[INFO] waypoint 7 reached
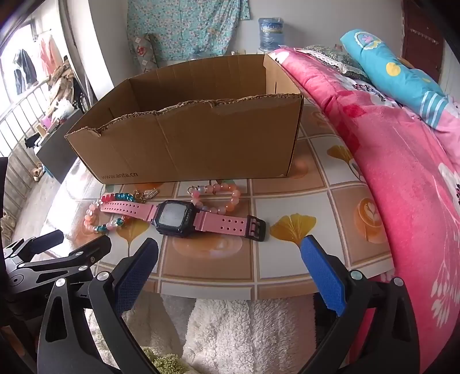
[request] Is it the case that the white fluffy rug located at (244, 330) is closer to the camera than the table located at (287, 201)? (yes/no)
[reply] yes
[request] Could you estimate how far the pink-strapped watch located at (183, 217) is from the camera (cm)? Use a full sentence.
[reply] The pink-strapped watch located at (183, 217) is at a depth of 18.4 centimetres.
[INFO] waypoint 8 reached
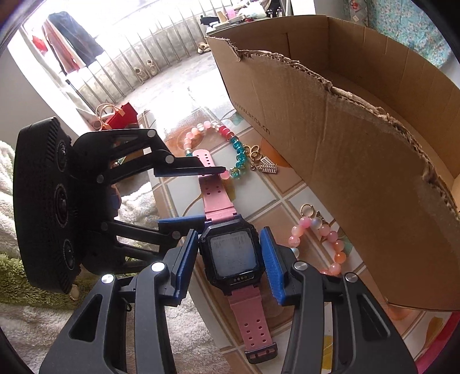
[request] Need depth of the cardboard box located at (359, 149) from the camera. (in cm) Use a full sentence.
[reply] In this image, the depth of the cardboard box located at (359, 149) is roughly 8.2 centimetres.
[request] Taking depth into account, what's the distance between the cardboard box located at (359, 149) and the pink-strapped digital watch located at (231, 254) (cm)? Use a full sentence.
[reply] Measured point to point, the cardboard box located at (359, 149) and the pink-strapped digital watch located at (231, 254) are 11.0 centimetres apart.
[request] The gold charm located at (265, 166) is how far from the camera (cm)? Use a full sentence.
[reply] Seen from the camera, the gold charm located at (265, 166) lies at a depth of 19.9 centimetres.
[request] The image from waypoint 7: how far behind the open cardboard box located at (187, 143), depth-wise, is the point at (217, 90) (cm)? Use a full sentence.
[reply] With the open cardboard box located at (187, 143) set to zero depth, the point at (217, 90) sits at 16.0 centimetres.
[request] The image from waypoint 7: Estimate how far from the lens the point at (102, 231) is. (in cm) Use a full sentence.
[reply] Measured from the camera, the point at (102, 231) is 19.8 centimetres away.
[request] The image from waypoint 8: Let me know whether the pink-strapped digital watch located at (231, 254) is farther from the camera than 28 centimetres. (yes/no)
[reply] no
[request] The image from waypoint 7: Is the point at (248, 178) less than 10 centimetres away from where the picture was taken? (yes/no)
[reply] no
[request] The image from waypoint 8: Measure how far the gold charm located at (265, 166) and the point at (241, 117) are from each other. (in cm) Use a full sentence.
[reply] As the crow flies, the gold charm located at (265, 166) to the point at (241, 117) is 9.9 centimetres.
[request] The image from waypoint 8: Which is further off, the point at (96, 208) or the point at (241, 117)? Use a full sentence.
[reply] Comparing the point at (96, 208) with the point at (241, 117), the object at greater depth is the point at (241, 117).
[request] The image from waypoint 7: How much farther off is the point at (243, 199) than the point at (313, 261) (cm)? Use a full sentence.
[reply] Along the optical axis, the point at (243, 199) lies beyond the point at (313, 261) by 12.5 centimetres.
